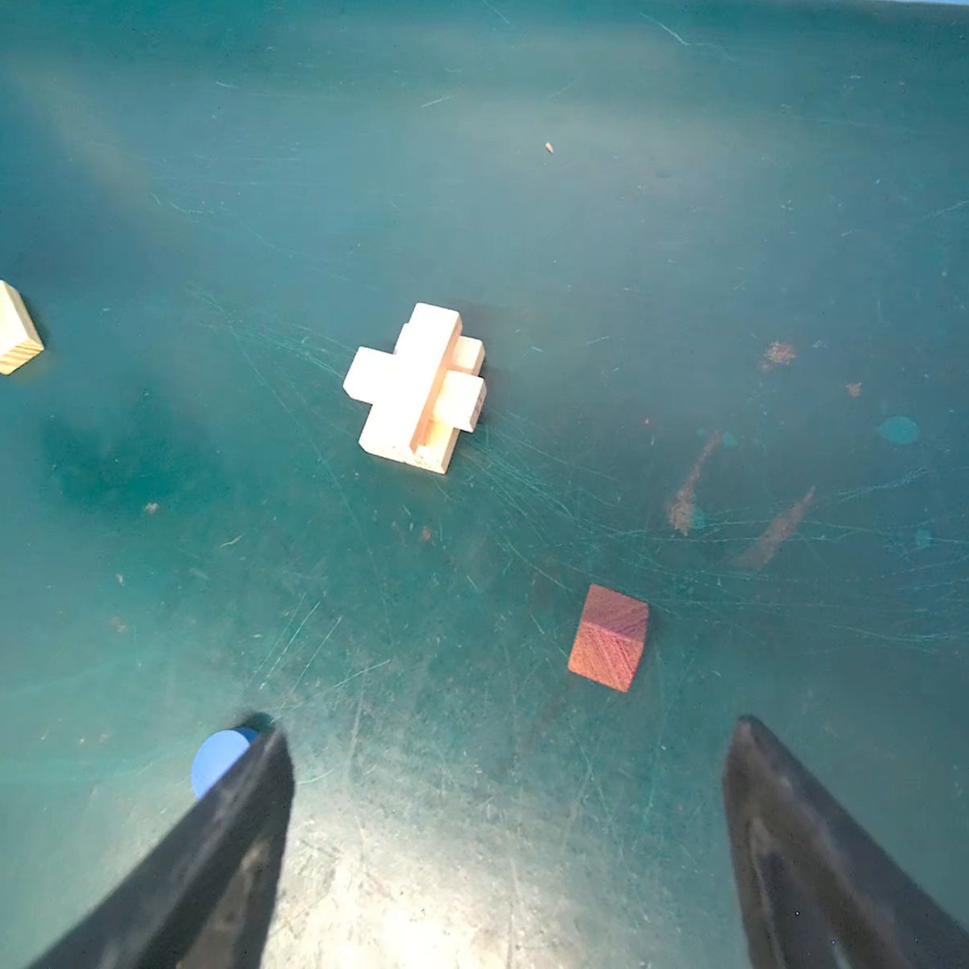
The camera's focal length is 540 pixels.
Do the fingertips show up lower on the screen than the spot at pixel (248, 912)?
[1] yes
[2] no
2
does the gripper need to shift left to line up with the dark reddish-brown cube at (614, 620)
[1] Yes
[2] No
2
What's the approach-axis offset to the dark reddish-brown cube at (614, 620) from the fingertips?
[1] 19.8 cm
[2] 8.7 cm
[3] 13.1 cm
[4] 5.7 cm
3
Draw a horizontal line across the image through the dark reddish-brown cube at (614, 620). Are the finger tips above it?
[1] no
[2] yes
1
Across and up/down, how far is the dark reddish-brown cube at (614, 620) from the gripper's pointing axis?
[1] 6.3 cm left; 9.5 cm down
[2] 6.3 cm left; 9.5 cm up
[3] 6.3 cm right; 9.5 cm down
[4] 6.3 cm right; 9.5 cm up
3
